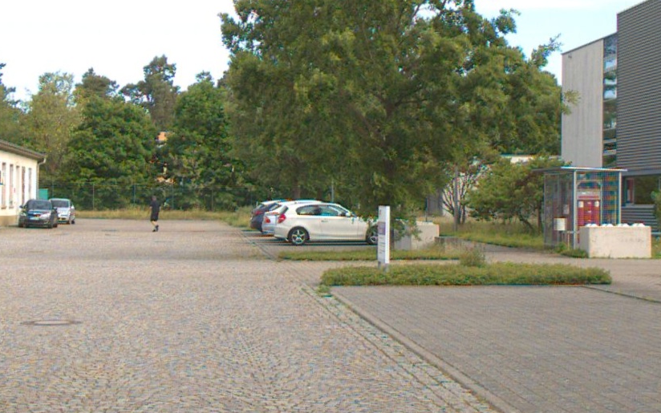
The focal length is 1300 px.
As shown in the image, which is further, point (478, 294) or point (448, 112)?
point (448, 112)

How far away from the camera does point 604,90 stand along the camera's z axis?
5542 centimetres

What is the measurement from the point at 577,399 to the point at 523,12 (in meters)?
25.9

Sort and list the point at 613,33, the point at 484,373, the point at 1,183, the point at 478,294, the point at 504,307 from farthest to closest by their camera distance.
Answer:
the point at 1,183 > the point at 613,33 > the point at 478,294 > the point at 504,307 > the point at 484,373

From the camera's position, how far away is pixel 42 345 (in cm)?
1368

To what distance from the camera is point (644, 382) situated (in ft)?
36.2

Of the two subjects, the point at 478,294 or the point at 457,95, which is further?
the point at 457,95

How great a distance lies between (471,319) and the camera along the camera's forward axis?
55.1 feet

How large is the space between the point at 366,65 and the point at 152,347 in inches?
783

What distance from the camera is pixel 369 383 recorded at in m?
11.1

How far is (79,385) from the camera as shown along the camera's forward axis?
10645mm

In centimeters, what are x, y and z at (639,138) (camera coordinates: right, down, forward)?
(1178, -250, 5067)

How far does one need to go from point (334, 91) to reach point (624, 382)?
2117 centimetres

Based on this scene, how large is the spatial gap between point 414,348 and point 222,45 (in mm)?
21035

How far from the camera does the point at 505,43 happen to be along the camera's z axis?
35646 millimetres

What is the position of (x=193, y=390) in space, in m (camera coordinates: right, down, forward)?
(-1.11, 1.42, 10.50)

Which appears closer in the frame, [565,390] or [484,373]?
[565,390]

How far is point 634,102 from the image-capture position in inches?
2021

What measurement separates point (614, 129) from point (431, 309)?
3693 centimetres

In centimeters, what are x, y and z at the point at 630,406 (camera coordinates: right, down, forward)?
(220, 141, 979)

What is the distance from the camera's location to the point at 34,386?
10.6 metres

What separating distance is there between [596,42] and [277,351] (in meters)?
45.2

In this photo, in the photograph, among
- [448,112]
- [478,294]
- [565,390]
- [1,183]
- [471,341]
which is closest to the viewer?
[565,390]
